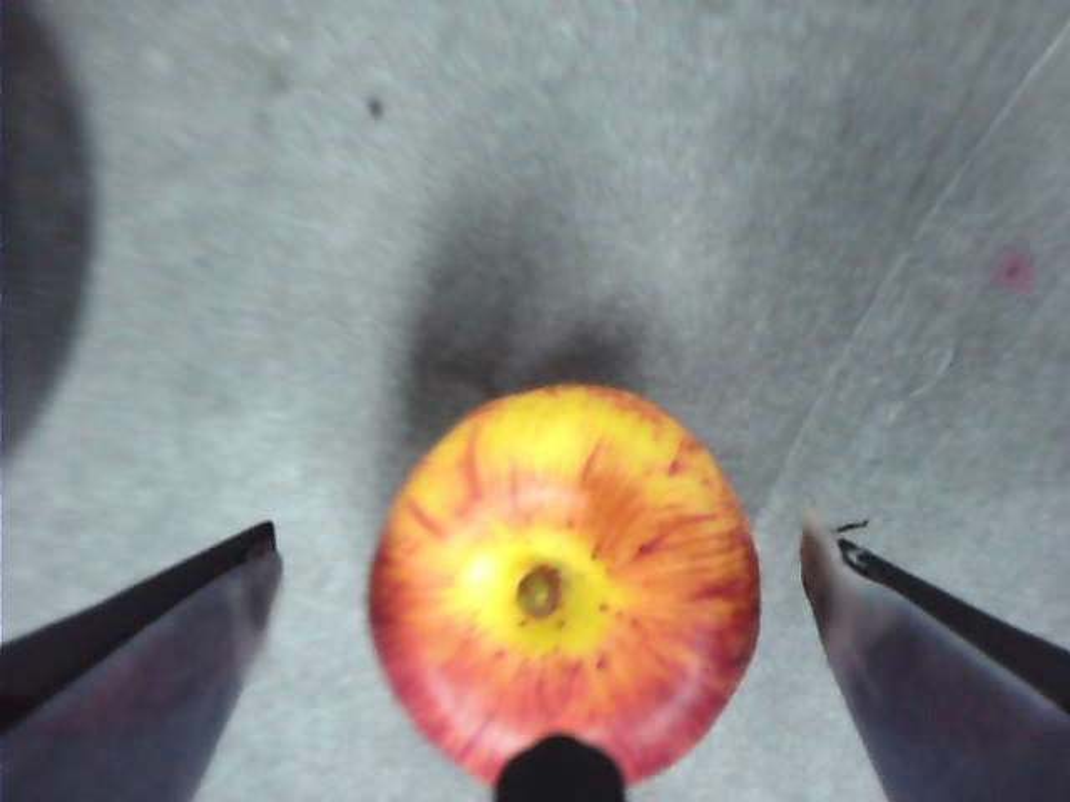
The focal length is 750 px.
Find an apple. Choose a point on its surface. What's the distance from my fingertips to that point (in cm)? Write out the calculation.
Where the fingertips would meet: pixel (547, 543), depth ≈ 13.4 cm
Apple: pixel (562, 585), depth ≈ 12.2 cm
Ahead = object depth - fingertip depth = 12.2 - 13.4 = -1.2 cm
Right of the fingertips ≈ 0.2 cm
Down from the fingertips ≈ 0.4 cm
Straight-line distance = sqrt(ahead^2 + right^2 + down^2) = sqrt((-1.2)^2 + 0.2^2 + 0.4^2) = 1.3 cm
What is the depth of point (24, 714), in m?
0.073
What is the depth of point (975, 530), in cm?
18.5
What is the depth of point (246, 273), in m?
0.184
